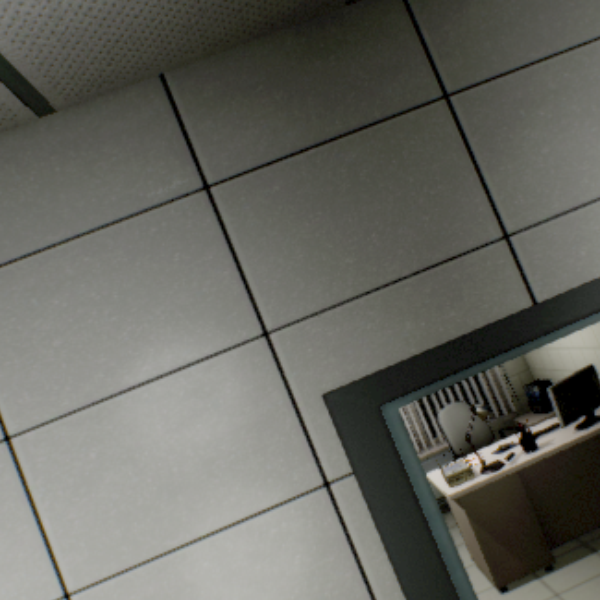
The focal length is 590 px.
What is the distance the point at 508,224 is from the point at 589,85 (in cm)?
54

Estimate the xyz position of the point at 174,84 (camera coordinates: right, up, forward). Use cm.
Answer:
(-39, 67, 187)

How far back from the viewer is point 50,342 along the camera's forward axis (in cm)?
180

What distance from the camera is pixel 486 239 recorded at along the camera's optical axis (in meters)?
1.84

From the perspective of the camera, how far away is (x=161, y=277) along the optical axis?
182 cm

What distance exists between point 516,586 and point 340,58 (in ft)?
14.0

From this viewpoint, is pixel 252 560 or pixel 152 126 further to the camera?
pixel 152 126

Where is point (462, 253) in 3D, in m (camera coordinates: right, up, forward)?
(0.51, 0.14, 1.84)

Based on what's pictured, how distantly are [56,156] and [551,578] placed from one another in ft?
14.7

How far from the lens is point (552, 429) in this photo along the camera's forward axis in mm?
4919

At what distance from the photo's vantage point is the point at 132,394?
179 cm

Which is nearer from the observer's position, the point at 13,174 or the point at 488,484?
the point at 13,174

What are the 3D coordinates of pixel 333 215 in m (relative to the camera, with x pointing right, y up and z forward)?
(0.11, 0.26, 1.84)

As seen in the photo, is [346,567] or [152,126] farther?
[152,126]

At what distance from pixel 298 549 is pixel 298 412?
40 cm

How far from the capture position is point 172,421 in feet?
5.84

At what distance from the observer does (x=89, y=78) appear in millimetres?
1730

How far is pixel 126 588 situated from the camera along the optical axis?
5.70 feet

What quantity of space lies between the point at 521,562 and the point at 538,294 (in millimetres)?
3502

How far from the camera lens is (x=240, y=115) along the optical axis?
1.87 m

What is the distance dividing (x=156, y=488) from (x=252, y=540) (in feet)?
1.06
